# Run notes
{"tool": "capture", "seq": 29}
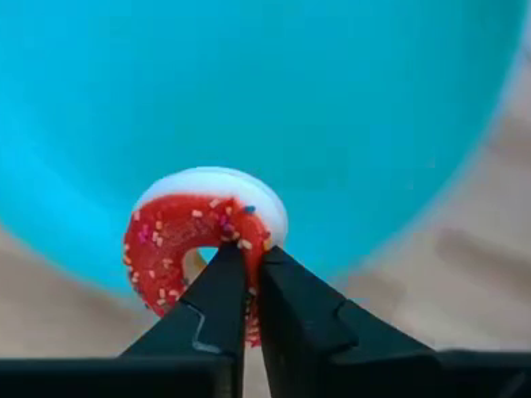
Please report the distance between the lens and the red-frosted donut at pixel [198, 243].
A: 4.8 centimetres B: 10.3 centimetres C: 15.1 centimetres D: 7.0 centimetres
B
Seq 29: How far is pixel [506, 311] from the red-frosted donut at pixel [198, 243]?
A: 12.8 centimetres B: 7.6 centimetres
A
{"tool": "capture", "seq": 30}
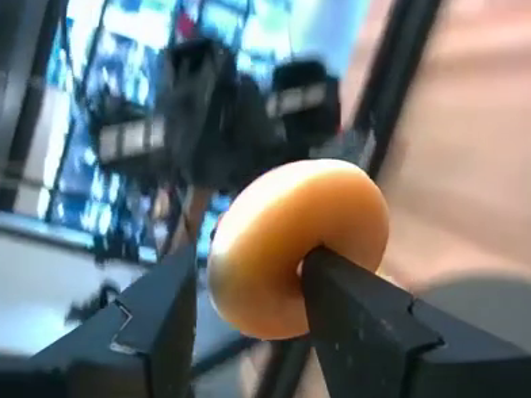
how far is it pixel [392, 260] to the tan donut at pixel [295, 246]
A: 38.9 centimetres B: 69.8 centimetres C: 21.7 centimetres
A
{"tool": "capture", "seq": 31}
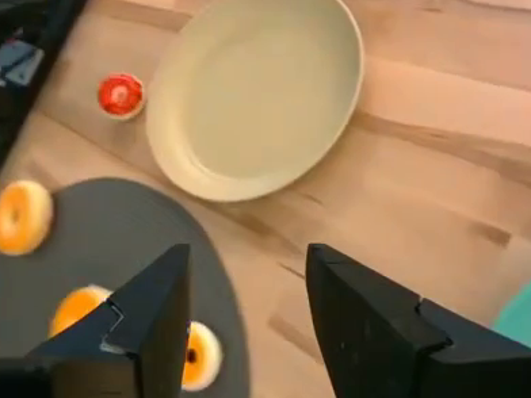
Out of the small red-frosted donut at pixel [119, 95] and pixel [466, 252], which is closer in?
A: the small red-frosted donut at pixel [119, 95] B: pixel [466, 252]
B
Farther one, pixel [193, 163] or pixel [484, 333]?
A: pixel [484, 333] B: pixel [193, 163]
B
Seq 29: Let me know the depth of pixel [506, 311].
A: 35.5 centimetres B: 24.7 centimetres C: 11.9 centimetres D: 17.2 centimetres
D
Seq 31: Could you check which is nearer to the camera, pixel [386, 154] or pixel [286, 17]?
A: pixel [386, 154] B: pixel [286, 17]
A
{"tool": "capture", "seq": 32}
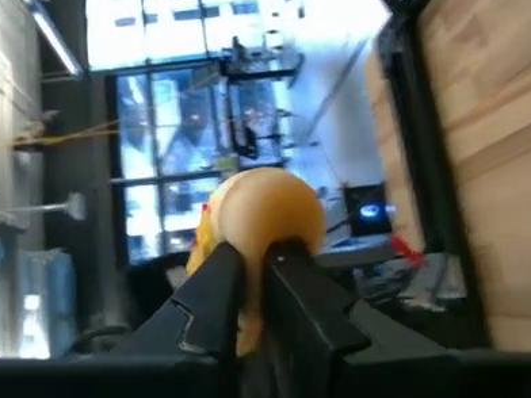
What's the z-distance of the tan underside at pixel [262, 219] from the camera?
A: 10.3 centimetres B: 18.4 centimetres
A
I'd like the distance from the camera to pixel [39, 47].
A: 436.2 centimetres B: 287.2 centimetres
A
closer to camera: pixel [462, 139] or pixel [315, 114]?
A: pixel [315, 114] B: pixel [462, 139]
B
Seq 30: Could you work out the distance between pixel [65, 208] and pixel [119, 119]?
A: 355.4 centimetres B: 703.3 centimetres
A
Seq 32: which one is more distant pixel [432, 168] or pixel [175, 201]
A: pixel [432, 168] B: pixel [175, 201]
B
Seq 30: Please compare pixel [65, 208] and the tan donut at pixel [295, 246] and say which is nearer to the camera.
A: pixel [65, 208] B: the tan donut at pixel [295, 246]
B
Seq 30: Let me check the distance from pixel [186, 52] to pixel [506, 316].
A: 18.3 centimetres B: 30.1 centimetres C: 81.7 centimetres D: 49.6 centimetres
B
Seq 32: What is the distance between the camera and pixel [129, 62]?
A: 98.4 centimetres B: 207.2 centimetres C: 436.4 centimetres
C
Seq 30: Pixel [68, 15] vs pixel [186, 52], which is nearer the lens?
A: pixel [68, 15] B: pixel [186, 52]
B
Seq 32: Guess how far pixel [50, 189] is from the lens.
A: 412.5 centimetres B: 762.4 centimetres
A
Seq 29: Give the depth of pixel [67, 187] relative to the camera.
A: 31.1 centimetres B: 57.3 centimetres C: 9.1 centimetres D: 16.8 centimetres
D
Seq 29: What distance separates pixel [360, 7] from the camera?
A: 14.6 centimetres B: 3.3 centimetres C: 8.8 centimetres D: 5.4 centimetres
A
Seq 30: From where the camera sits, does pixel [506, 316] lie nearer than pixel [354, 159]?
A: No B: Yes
B
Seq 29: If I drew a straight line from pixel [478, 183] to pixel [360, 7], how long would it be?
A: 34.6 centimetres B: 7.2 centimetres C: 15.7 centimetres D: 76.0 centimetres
B
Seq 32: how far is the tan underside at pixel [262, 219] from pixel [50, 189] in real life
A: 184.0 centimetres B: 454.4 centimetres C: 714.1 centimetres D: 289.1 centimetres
B
